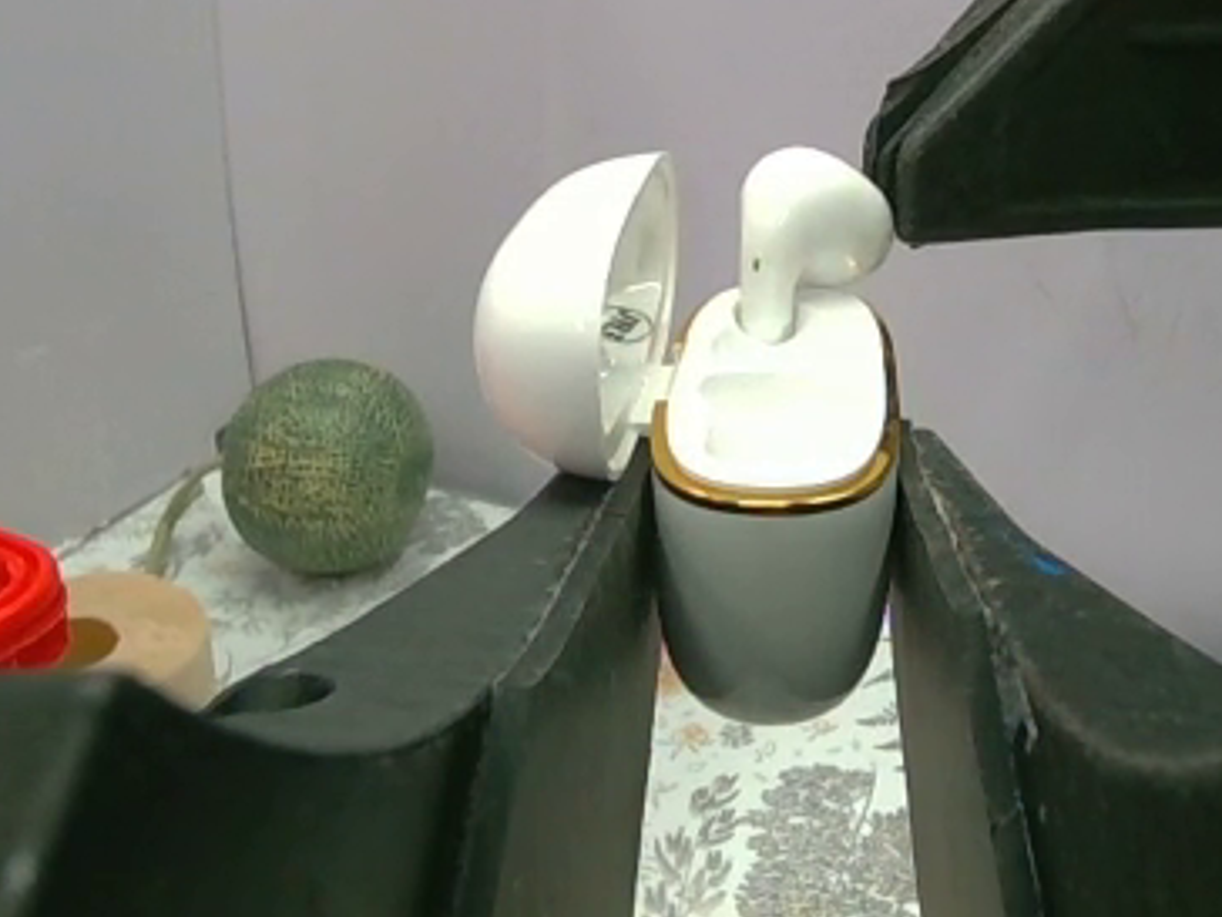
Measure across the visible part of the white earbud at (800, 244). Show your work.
True size: about 1.7 cm
Endpoints: (744, 243), (889, 248)
Apparent size = sqrt((889 - 744)^2 + (248 - 243)^2) = 145 px
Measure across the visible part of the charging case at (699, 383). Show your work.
True size: about 5.1 cm
Endpoints: (558, 183), (877, 636)
Apparent size = sqrt((877 - 558)^2 + (636 - 183)^2) = 554 px
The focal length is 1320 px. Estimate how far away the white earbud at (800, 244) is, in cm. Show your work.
Depth = focal length * true size / apparent size = 1320 * 1.7 / 145 = 15.5 cm
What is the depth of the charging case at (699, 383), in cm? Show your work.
Depth = focal length * true size / apparent size = 1320 * 5.1 / 554 = 12.2 cm
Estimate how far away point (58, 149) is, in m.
0.752
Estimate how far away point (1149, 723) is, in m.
0.068
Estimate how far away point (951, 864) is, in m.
0.082
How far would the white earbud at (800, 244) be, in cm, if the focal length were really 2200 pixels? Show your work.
Depth = focal length * true size / apparent size = 2200 * 1.7 / 145 = 25.8 cm
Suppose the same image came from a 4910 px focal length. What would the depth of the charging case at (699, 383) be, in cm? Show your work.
Depth = focal length * true size / apparent size = 4910 * 5.1 / 554 = 45.2 cm
